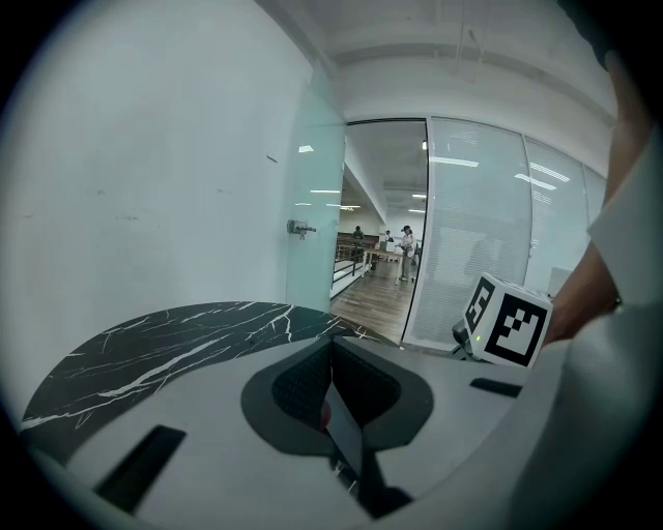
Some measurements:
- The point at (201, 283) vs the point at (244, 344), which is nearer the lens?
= point at (244, 344)
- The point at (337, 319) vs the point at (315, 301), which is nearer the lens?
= point at (337, 319)
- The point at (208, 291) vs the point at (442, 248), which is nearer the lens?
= point at (208, 291)
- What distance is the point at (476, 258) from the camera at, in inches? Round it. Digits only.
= 47
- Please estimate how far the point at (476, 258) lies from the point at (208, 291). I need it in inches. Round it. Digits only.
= 81
